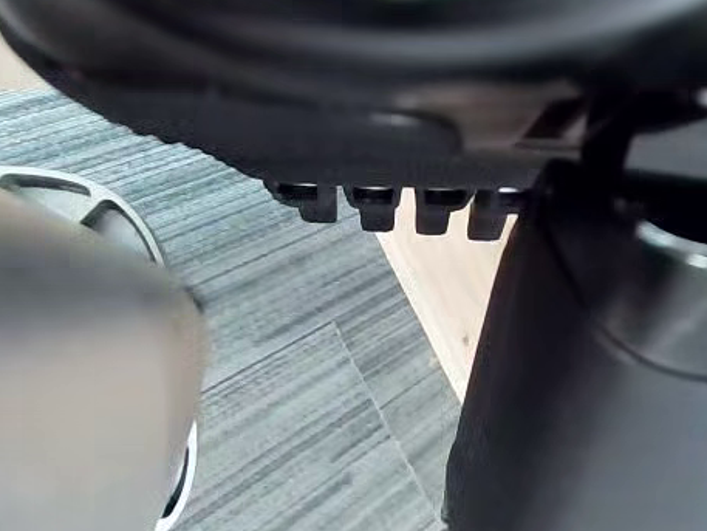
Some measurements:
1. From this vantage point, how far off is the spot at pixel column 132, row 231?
Its depth is about 567 mm.
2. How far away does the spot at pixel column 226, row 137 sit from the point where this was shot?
Depth: 66 mm.
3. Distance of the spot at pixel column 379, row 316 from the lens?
Approximately 644 mm.
